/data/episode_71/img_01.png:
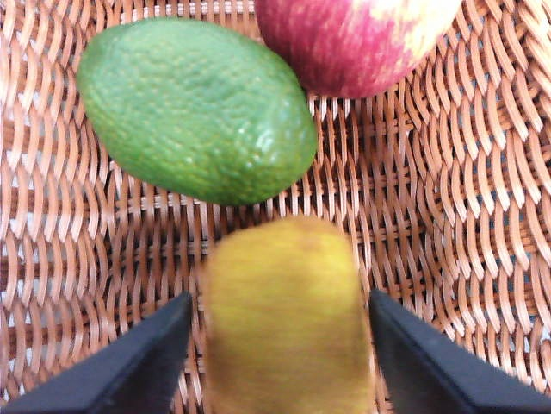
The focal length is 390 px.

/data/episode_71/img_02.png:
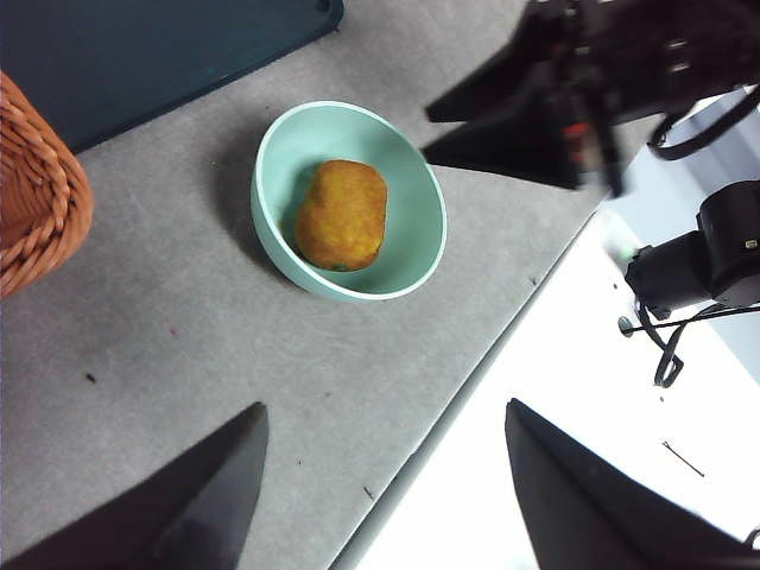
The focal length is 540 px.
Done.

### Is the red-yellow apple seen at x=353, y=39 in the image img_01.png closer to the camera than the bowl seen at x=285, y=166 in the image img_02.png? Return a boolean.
true

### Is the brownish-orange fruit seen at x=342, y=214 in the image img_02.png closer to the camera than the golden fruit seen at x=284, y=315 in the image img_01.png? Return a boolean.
false

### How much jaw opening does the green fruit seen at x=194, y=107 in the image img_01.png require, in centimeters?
5.5 cm

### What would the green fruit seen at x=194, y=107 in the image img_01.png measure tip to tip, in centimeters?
8.2 cm

